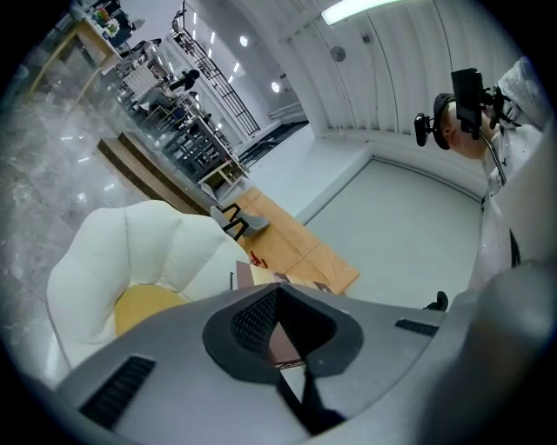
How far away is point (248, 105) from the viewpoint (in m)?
5.02

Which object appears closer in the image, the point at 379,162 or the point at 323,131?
the point at 379,162

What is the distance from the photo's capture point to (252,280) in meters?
0.18

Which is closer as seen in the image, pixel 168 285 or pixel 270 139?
pixel 168 285

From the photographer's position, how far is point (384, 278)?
2.528ft

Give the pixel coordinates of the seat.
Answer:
(130, 253)

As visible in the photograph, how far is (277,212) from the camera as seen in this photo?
1.46m

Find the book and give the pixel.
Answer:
(266, 275)

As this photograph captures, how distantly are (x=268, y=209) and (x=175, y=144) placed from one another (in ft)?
6.26

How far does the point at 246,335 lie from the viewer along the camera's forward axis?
66 millimetres

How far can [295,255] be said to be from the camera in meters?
1.06

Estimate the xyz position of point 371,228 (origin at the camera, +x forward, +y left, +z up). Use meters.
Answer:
(1.053, -0.842, -0.053)

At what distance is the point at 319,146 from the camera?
2067mm

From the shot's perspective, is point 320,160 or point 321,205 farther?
point 320,160

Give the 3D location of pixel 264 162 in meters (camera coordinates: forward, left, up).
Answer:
(2.694, 0.317, 1.294)

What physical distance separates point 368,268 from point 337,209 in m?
0.71

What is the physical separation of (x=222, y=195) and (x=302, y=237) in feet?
5.69

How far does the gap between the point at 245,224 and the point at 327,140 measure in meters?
2.18

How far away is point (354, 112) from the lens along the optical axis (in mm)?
1471
